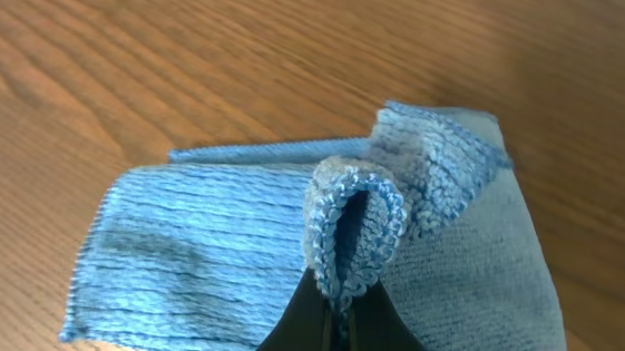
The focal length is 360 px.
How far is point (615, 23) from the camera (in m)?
0.20
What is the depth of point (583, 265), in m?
0.16
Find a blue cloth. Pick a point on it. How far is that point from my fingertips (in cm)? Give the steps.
Where the fingertips would meet: pixel (333, 281), depth ≈ 9.5 cm
Blue cloth: pixel (215, 224), depth ≈ 17.1 cm
Forward = object depth - fingertip depth = 17.1 - 9.5 = 7.6 cm
Right of the fingertips ≈ -5.6 cm
Down from the fingertips ≈ 0.1 cm
Straight-line distance = √(forward² + right² + down²) = √(7.6² + (-5.6)² + 0.1²) = 9.4 cm
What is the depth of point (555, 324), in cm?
14.1
